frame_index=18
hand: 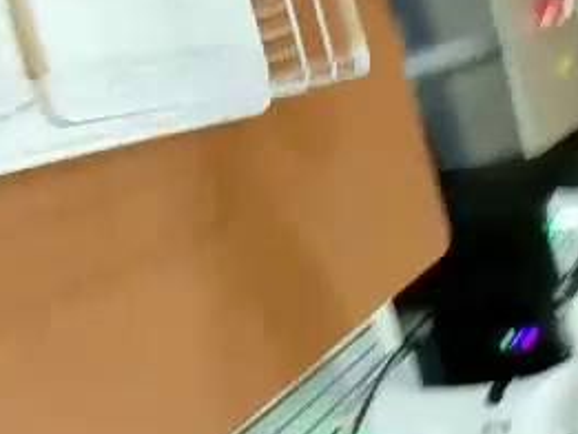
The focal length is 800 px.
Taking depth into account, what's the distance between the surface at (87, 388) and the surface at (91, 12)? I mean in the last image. 309 mm
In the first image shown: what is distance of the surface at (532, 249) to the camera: 2025 mm
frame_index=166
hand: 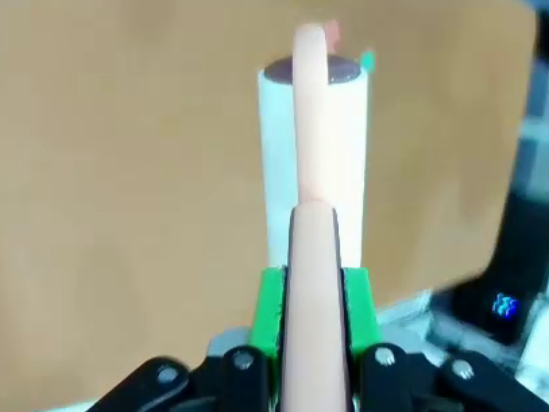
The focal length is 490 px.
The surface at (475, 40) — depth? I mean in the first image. 2074 mm
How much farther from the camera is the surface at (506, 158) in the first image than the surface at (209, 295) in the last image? 1530 mm
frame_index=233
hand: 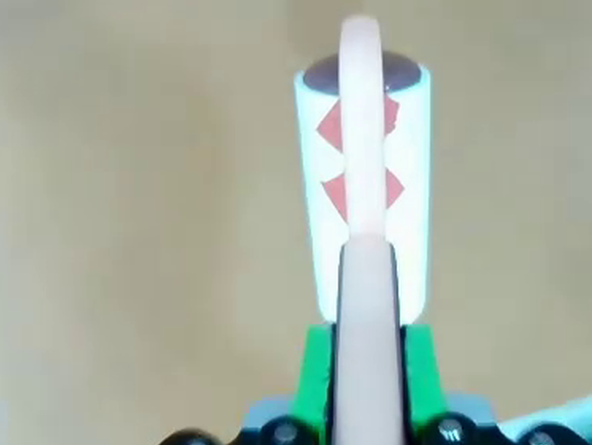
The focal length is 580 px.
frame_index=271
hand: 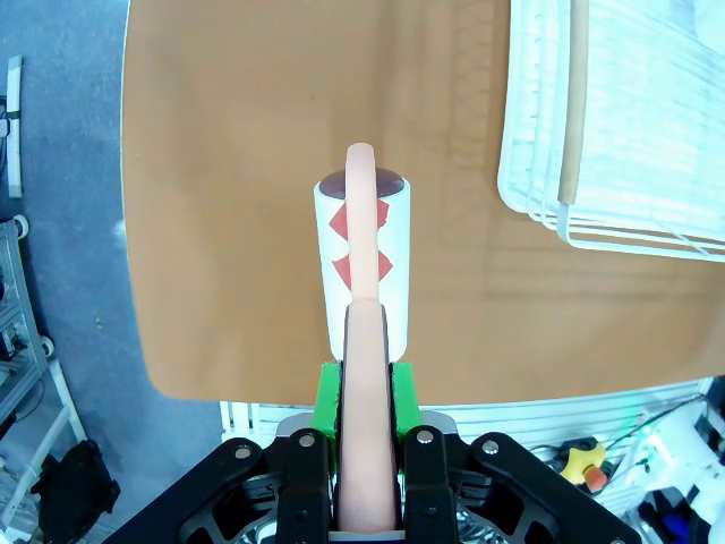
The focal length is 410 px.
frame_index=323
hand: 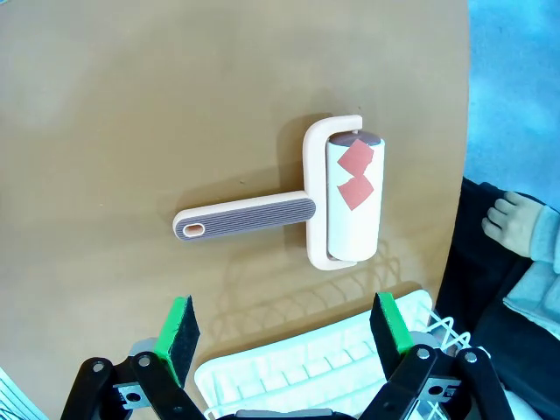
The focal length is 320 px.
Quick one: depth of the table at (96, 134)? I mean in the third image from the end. 382 mm
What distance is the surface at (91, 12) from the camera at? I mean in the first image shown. 656 mm
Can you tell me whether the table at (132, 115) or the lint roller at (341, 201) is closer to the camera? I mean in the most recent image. The table
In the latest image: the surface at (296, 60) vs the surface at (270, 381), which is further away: The surface at (270, 381)
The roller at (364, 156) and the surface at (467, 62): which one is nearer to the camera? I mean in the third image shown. The roller at (364, 156)
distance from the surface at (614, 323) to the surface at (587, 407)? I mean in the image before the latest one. 264 mm
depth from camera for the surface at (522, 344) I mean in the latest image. 408 mm
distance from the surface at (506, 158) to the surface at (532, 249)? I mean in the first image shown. 251 mm
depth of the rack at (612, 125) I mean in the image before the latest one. 372 mm
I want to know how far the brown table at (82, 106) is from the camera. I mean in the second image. 389 mm
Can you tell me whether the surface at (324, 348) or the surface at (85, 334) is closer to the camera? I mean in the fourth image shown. The surface at (324, 348)
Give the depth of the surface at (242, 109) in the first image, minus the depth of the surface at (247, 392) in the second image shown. 701 mm
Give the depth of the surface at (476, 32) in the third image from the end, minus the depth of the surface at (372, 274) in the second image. -362 mm
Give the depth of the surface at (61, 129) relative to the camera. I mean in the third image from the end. 378 mm
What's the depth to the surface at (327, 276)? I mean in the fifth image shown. 320 mm
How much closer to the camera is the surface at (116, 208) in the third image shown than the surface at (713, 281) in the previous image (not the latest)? 64 mm
